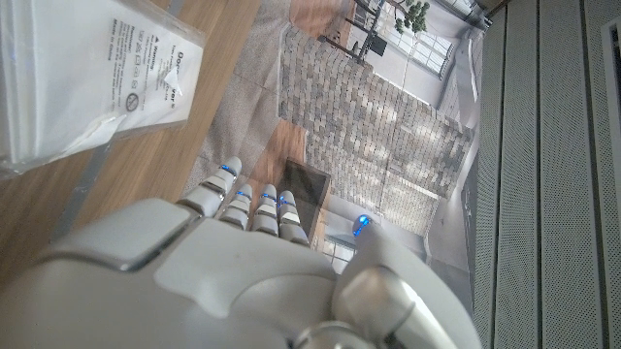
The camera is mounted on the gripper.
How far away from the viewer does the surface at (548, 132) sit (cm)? 120.3 centimetres
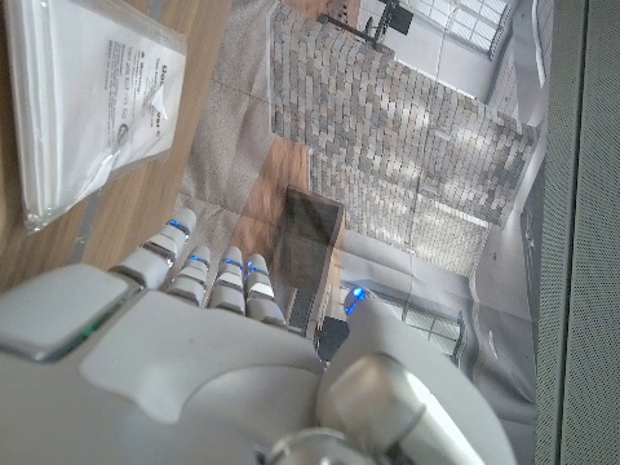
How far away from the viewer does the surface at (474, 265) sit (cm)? 68.4 centimetres
